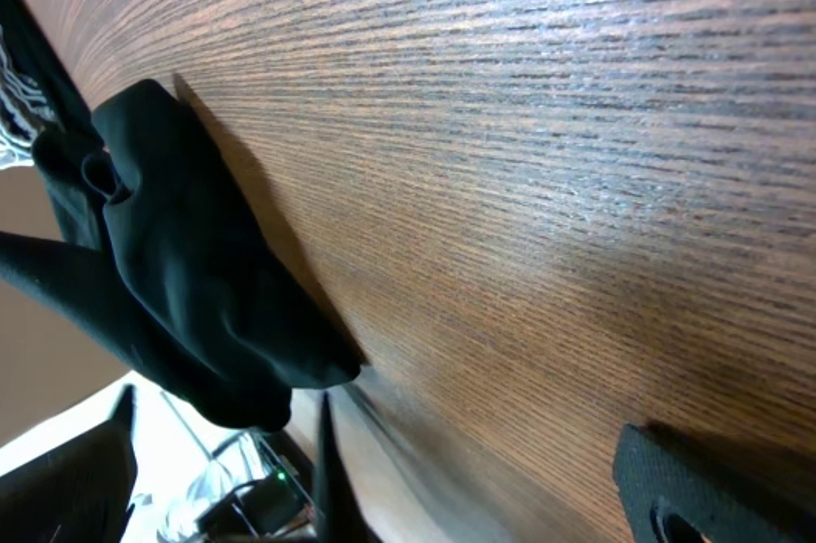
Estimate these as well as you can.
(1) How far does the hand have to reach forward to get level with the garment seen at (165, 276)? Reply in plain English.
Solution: Roughly 10.8 cm ahead of the tips.
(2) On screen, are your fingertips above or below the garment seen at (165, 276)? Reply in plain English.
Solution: In the image, the fingertips are below the garment seen at (165, 276).
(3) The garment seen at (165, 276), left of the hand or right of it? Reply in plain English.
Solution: That's left.
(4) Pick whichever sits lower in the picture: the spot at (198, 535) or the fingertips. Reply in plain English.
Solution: In the picture, the spot at (198, 535) appears lower than the fingertips.
